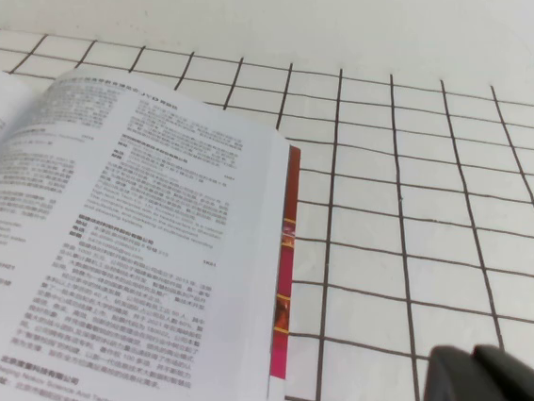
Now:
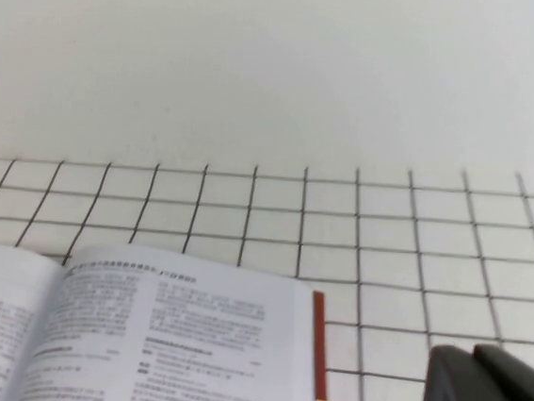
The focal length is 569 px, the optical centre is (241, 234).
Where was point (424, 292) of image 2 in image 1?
[397, 156]
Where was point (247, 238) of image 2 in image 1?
[228, 105]
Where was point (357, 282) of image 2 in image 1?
[334, 143]
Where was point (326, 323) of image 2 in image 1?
[300, 169]
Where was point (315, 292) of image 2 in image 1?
[292, 147]
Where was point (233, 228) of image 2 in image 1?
[215, 98]
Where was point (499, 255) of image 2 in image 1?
[470, 137]
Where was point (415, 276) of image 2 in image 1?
[390, 145]
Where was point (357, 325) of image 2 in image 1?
[331, 173]
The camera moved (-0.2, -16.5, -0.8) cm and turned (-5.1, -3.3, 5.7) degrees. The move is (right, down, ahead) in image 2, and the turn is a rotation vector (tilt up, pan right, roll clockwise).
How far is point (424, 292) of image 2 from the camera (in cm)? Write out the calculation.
Same point in image 1: (397, 156)
Lens distortion: small
Corrected for the turn = (397, 156) rotated by (5.1, 3.3, -5.7) degrees = (424, 84)
Disparity in y = 84 − 292 = -208 px
Pixels from centre = 84 − 234 = -150 px
Depth = (focal length × move down − pixels from centre × move ahead) ÷ disparity = (569 × (-16.5) − (-150) × (-0.8)) ÷ (-208) = (-9388.5 − 120) ÷ (-208) = -9508.5 ÷ (-208) = 45.7 cm
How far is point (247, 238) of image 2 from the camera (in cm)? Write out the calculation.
Same point in image 1: (228, 105)
Lens distortion: small
Corrected for the turn = (228, 105) rotated by (5.1, 3.3, -5.7) degrees = (245, 51)
Disparity in y = 51 − 238 = -187 px
Pixels from centre = 51 − 234 = -183 px
Depth = (focal length × move down − pixels from centre × move ahead) ÷ disparity = (569 × (-16.5) − (-183) × (-0.8)) ÷ (-187) = (-9388.5 − 146.4) ÷ (-187) = -9534.9 ÷ (-187) = 51.0 cm
